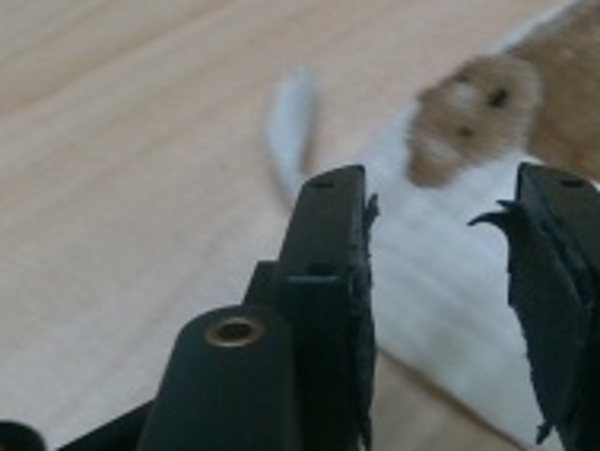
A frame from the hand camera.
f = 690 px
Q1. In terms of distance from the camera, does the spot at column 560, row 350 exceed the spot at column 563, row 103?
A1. no

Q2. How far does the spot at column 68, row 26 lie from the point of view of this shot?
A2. Around 17.9 centimeters.

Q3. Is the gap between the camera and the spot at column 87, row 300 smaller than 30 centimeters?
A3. yes

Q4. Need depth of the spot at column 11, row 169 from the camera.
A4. Roughly 16.2 centimeters from the viewpoint.

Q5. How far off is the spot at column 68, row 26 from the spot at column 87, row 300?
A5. The distance is about 7.3 centimeters.

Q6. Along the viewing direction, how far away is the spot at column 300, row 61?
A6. 16.6 centimeters, roughly.

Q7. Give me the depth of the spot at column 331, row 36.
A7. Looks like 16.8 centimeters.

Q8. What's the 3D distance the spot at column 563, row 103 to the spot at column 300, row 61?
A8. roughly 6.2 centimeters

